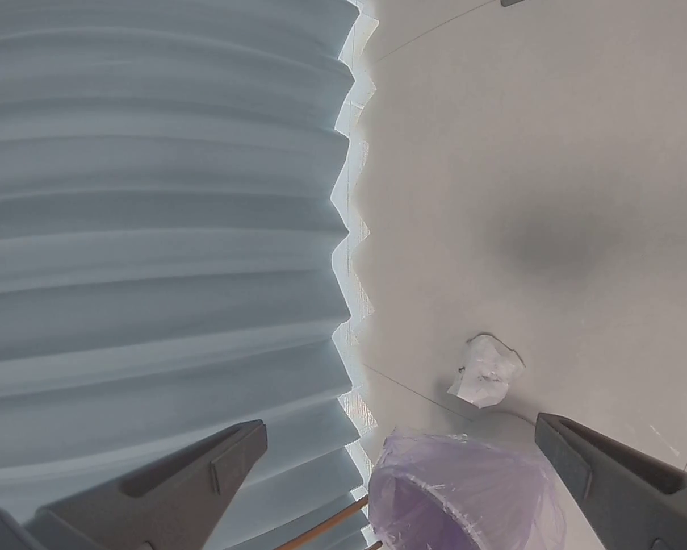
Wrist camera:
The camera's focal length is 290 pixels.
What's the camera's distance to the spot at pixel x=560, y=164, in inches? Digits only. 12.6
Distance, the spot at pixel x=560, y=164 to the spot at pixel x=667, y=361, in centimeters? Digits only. 30.2
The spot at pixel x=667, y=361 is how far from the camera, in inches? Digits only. 8.3
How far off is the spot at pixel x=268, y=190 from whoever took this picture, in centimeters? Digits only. 67.8
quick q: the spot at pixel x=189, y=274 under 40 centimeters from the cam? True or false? False.
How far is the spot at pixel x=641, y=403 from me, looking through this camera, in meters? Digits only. 0.236
